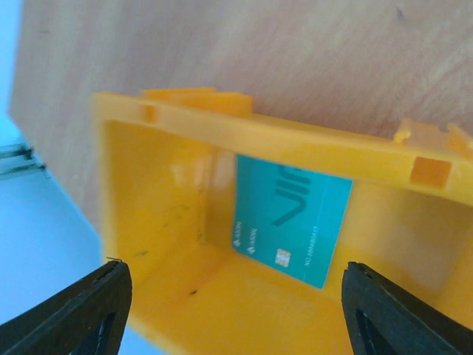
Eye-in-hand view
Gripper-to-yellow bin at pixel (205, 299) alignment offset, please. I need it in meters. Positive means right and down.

(-0.017, 0.063)

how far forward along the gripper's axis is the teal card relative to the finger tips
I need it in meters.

0.073

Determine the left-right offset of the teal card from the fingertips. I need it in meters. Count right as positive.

0.031

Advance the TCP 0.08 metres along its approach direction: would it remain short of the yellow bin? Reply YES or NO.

NO

